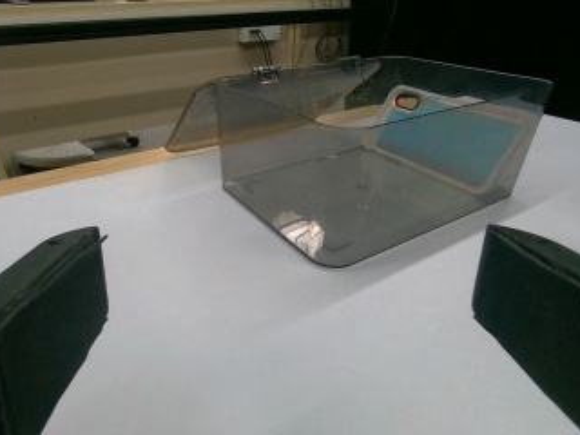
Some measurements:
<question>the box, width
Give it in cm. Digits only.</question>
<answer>25.7</answer>
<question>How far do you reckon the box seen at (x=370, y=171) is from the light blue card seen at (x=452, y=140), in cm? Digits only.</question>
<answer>7.3</answer>
